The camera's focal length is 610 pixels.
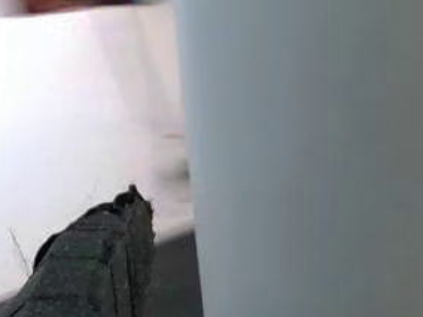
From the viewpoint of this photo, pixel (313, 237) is 5.4 cm away.
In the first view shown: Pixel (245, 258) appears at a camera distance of 5.8 cm.
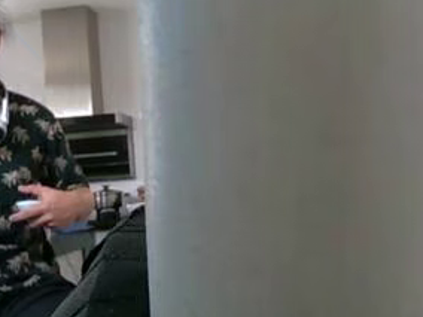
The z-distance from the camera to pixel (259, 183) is 5.5 cm.
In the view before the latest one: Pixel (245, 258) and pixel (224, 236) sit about 0.3 cm from each other.
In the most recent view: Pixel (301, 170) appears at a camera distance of 5.4 cm.
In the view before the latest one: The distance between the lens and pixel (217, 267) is 6.1 cm.
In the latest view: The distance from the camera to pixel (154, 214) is 6.3 cm.
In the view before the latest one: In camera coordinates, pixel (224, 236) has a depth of 5.9 cm.
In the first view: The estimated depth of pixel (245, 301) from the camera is 5.9 cm.
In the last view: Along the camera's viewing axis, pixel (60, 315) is 7.2 cm out.
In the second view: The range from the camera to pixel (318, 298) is 5.5 cm.
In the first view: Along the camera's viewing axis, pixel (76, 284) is 7.4 cm out.
